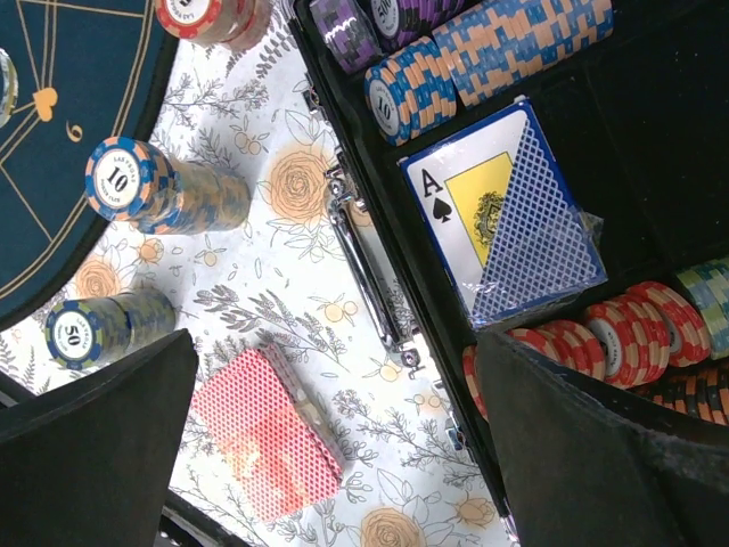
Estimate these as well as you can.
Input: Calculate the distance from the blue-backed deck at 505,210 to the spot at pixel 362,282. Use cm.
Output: 8.5
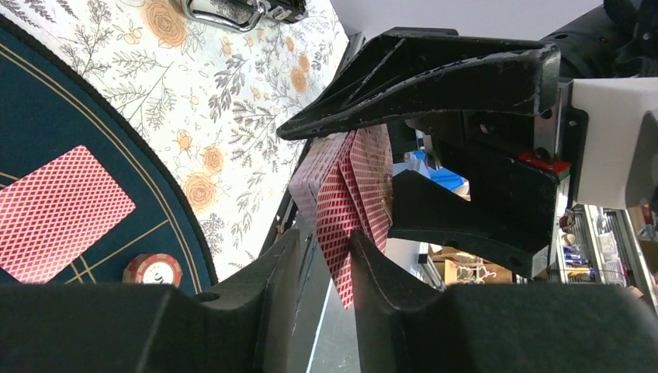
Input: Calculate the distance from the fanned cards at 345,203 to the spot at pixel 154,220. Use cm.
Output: 22.1
